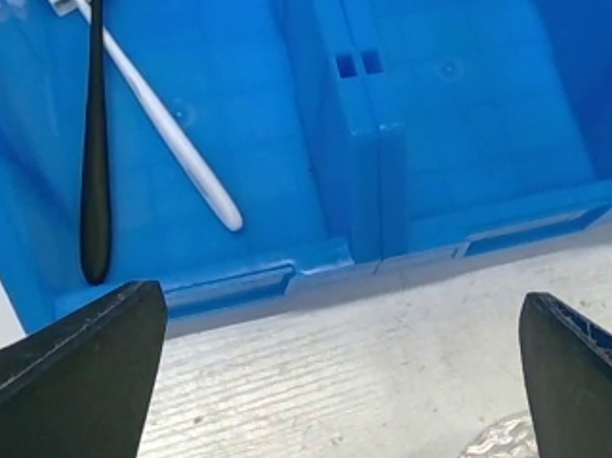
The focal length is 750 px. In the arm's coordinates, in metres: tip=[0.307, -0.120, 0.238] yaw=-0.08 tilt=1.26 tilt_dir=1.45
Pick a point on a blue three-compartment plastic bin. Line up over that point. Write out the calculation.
Blue three-compartment plastic bin: pixel (458, 4)
Going straight down, the gripper lands at: (302, 425)
Offset right in the image ≈ 0.082 m
Offset up in the image ≈ 0.238 m
Image right, in the arm's axes = (cos(yaw), sin(yaw)) = (cos(-0.08), sin(-0.08)) = (0.997, -0.080)
Image up, in the arm's axes = (-sin(yaw), cos(yaw)) = (0.080, 0.997)
Move = offset right · image right + offset up · image up = 0.082 · (0.997, -0.080) + 0.238 · (0.080, 0.997) = (0.101, 0.231) m
Goal = tip + move = (0.307, -0.120) + (0.101, 0.231) = (0.408, 0.111) m
Distance to move = √(0.101² + 0.231²) = 0.252 m
Lined up before moving (within 0.02 m)? 0.252 ≥ 0.02, so no
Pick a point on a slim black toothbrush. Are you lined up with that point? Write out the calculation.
Slim black toothbrush: pixel (94, 176)
Going straight down, the gripper lands at: (302, 425)
Offset right in the image ≈ -0.109 m
Offset up in the image ≈ 0.117 m
Image right, in the arm's axes = (cos(yaw), sin(yaw)) = (cos(-0.08), sin(-0.08)) = (0.997, -0.080)
Image up, in the arm's axes = (-sin(yaw), cos(yaw)) = (0.080, 0.997)
Move = offset right · image right + offset up · image up = -0.109 · (0.997, -0.080) + 0.117 · (0.080, 0.997) = (-0.099, 0.125) m
Goal = tip + move = (0.307, -0.120) + (-0.099, 0.125) = (0.208, 0.005) m
Distance to move = √((-0.099)² + 0.125²) = 0.159 m
Lined up (within 0.02 m)? 0.159 ≥ 0.02, so no
